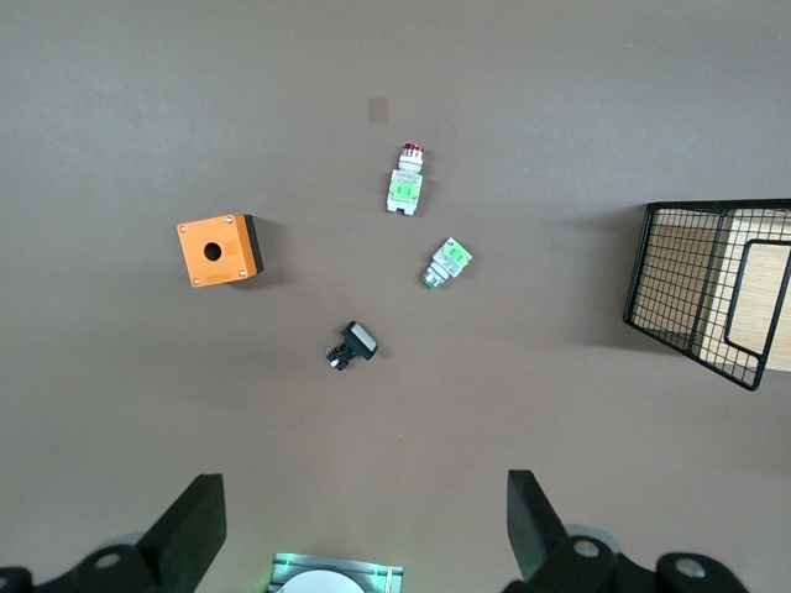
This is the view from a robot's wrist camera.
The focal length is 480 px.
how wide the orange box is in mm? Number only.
87

